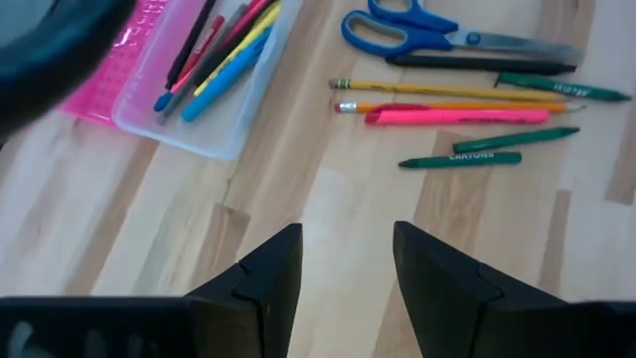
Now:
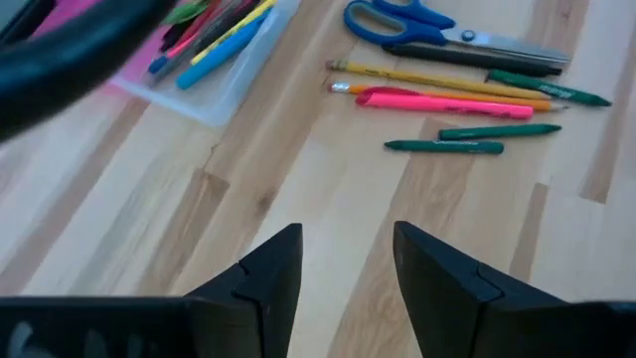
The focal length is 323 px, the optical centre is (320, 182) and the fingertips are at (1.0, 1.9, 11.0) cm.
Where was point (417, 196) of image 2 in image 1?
[438, 213]
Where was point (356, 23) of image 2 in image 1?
[355, 36]
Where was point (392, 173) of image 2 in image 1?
[410, 192]
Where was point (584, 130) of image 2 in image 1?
[605, 129]
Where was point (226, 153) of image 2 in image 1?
[242, 186]
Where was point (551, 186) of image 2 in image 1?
[574, 192]
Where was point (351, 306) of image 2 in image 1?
[384, 329]
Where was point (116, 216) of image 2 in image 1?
[146, 257]
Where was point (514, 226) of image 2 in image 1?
[538, 236]
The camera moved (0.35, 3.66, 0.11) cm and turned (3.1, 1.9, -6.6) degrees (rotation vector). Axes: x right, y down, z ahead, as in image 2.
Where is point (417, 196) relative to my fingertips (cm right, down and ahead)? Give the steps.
In image 1: (438, 213)
Lens distortion: small
Without the rotation = (438, 213) rotated by (-3.1, -1.9, 6.6) degrees = (422, 243)
Disparity in y = 243 - 196 = 47 px
Pixels from centre = 243 - 182 = 61 px
Depth = (focal length * move down - pixels from centre * move ahead) / disparity = (323 * 3.66 - 61 * 0.11) / 47 = (1182.18 - 6.71) / 47 = 1175.47 / 47 = 25.0 cm
Right of the camera = (x - centre x) * depth / focal length = (417 - 320) * 25.0 / 323 = 7.5 cm
Down from the camera = (y - centre y) * depth / focal length = (196 - 182) * 25.0 / 323 = 1.1 cm
Offset = (right, down, depth) - fingertips = (7.5, 1.1, 25.0) - (1.0, 1.9, 11.0) = (6.5, -0.8, 14.0) cm
Between the fingers? no
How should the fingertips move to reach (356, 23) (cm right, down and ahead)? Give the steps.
In image 1: (355, 36)
Lens distortion: small
Without the rotation = (355, 36) rotated by (-3.1, -1.9, 6.6) degrees = (359, 61)
Disparity in y = 61 - 23 = 38 px
Pixels from centre = 61 - 182 = -121 px
Depth = (focal length * move down - pixels from centre * move ahead) / disparity = (323 * 3.66 - (-121) * 0.11) / 38 = (1182.18 - (-13.31)) / 38 = 1195.49 / 38 = 31.5 cm
Right of the camera = (x - centre x) * depth / focal length = (356 - 320) * 31.5 / 323 = 3.5 cm
Down from the camera = (y - centre y) * depth / focal length = (23 - 182) * 31.5 / 323 = -15.5 cm
Offset = (right, down, depth) - fingertips = (3.5, -15.5, 31.5) - (1.0, 1.9, 11.0) = (2.5, -17.4, 20.5) cm
Between the fingers? no
